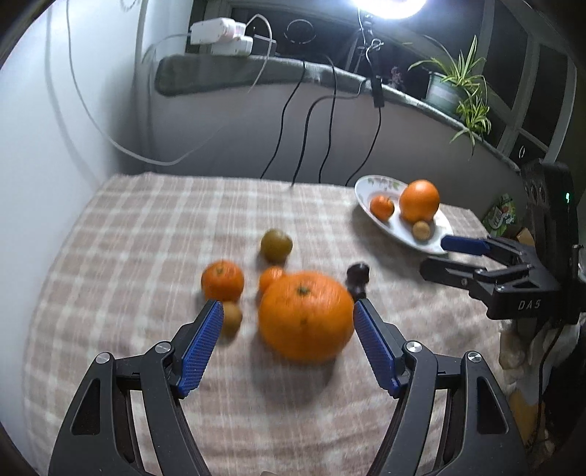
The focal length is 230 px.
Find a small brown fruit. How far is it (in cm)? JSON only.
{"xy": [231, 317], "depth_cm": 16.5}
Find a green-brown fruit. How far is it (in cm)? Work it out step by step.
Location: (275, 245)
Opposite edges: (263, 237), (288, 256)
Apparent size = √((288 - 263)² + (256 - 237)²) = 31 px
Actual size ≈ 3.2 cm
Depth = focal length × actual size / apparent size = 230 × 3.2 / 31 = 23.7 cm
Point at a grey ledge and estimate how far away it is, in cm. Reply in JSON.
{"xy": [253, 72], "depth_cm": 32.1}
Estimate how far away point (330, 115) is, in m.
0.402
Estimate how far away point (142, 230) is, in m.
0.227
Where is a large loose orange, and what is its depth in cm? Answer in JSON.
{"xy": [306, 315], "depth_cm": 13.8}
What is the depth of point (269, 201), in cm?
30.6
